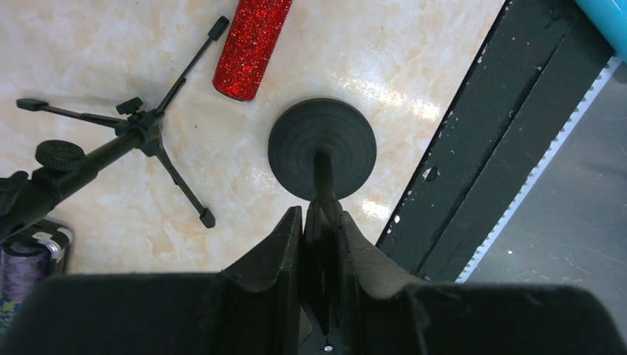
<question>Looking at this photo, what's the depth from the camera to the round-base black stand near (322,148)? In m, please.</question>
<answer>0.315</answer>
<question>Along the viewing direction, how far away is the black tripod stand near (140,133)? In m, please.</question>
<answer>0.277</answer>
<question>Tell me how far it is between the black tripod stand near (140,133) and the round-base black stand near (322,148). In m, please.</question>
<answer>0.164</answer>
